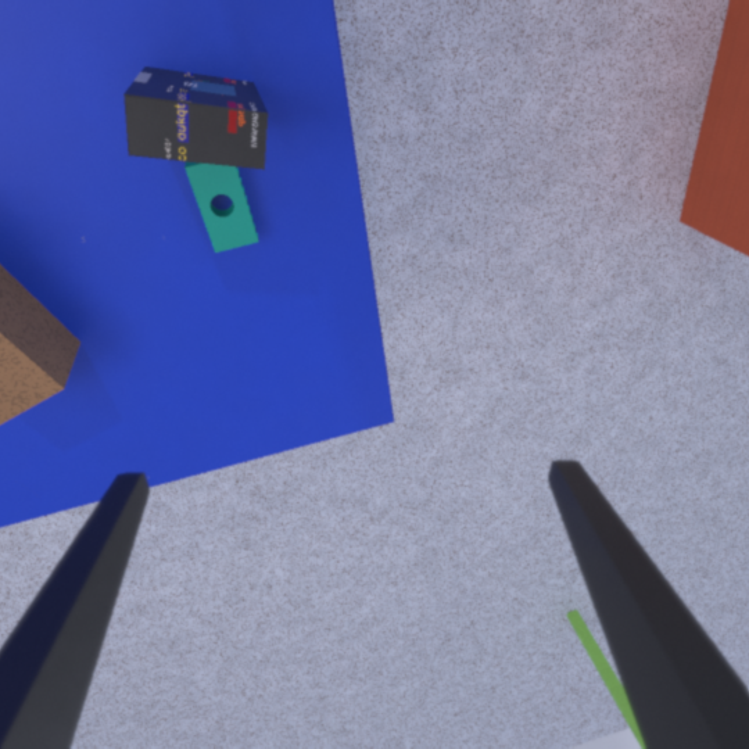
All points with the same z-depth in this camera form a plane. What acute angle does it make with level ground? Around 39°.
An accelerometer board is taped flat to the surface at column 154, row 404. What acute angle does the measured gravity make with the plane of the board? Around 90°.
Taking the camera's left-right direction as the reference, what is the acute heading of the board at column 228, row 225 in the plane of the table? Around 81°.
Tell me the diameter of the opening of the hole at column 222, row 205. Around 0.6 inches.
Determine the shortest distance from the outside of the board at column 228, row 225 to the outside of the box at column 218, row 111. Around 0.6 inches.
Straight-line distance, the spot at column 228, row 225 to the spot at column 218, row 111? Around 5.0 inches.
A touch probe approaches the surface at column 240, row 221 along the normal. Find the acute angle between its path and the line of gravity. Around 0°.
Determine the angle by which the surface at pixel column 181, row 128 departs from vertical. Around 90°.
